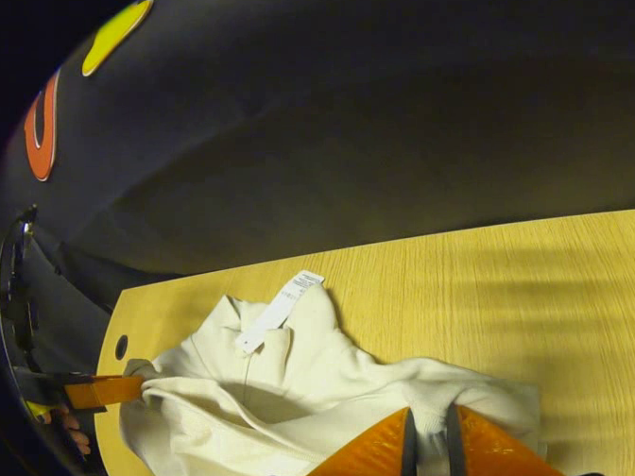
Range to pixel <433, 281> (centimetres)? 23.8 centimetres.
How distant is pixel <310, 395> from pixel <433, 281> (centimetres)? 14.9 centimetres.
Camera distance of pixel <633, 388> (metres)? 0.086 metres.
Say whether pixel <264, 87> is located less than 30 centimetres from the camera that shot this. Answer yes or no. Yes.
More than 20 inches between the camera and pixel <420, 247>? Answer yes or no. No.
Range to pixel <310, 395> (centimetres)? 20.9 centimetres.
